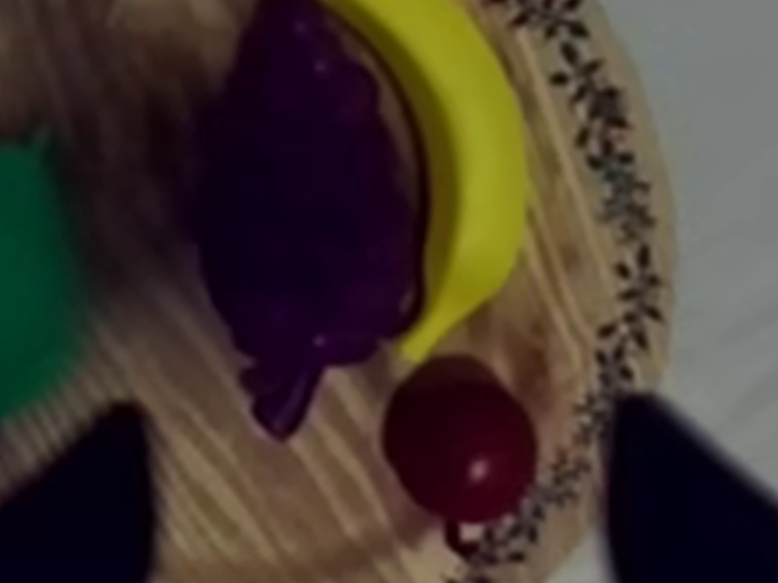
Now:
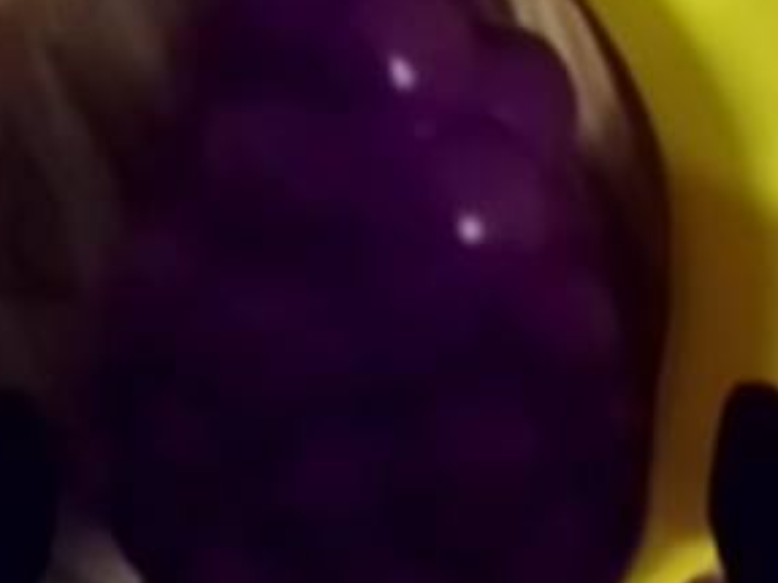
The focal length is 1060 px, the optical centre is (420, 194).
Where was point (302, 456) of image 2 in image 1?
[282, 187]
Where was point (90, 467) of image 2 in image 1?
[177, 256]
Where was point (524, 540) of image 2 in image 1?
[358, 220]
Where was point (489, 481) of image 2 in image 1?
[346, 196]
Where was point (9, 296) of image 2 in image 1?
[152, 174]
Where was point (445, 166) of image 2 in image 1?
[331, 95]
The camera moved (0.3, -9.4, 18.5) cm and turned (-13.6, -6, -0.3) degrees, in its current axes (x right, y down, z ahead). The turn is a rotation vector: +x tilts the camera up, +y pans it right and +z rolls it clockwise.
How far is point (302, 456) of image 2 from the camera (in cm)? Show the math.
In image 1: (282, 187)
Lens distortion: too large to triangulate
Depth by eye ≈ 9.5 cm
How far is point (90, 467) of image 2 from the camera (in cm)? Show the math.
In image 1: (177, 256)
Lens distortion: too large to triangulate
Depth by eye ≈ 13.3 cm
